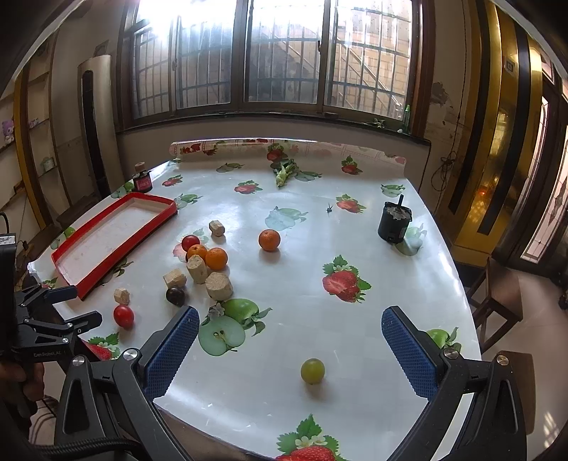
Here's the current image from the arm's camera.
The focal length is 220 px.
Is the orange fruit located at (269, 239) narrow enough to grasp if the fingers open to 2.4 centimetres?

no

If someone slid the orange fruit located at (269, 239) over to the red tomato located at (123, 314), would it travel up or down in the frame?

down

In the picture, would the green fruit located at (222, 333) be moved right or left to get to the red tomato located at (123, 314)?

left

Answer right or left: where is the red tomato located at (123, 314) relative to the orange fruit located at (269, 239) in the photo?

left

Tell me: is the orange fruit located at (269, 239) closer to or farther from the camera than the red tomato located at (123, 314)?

farther

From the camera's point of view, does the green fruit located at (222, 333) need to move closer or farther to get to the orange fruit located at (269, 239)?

farther

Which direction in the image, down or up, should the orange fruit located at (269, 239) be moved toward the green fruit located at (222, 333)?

down

